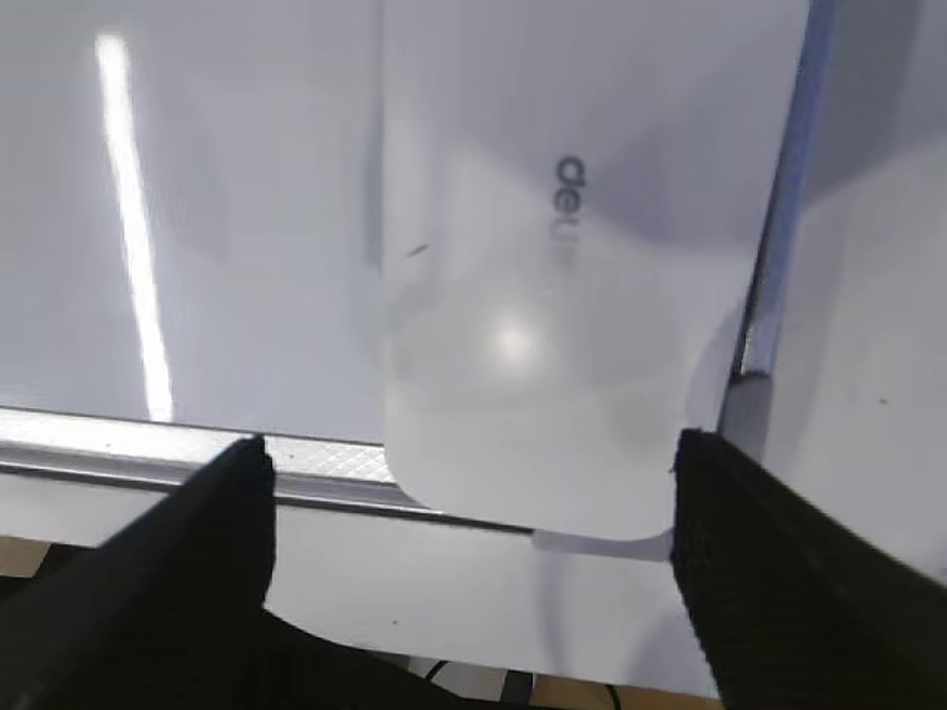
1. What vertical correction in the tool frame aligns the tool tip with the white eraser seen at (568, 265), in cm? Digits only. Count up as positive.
3.2
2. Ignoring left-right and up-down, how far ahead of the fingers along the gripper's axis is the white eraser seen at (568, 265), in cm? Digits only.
1.5
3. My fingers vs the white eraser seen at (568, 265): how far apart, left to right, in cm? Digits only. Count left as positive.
-1.7
